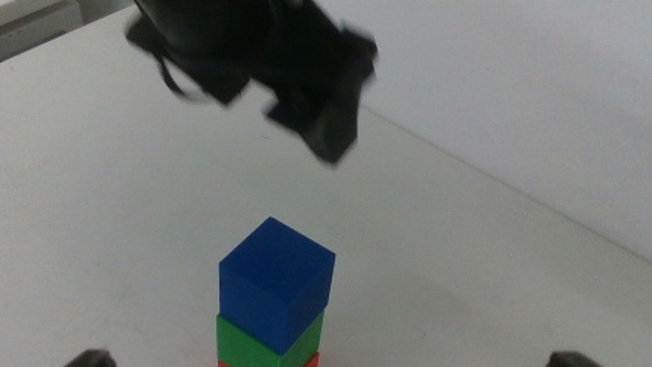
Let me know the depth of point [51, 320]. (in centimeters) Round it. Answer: 52 centimeters
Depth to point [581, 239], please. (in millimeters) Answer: 664 millimeters
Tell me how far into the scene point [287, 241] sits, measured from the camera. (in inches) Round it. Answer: 16 inches
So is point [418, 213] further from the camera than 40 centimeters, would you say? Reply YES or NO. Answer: YES
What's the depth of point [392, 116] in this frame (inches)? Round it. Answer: 30 inches
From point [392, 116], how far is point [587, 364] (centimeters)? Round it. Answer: 66 centimeters
